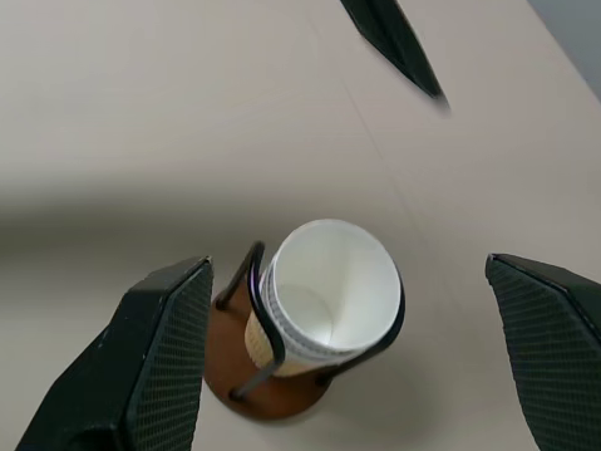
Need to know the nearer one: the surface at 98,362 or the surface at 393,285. the surface at 98,362
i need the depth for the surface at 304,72 approximately 52.1 centimetres
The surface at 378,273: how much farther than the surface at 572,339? approximately 21.7 centimetres
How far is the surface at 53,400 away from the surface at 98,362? approximately 0.7 centimetres
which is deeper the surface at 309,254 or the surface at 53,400 the surface at 309,254
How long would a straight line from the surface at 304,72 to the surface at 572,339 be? approximately 48.3 centimetres
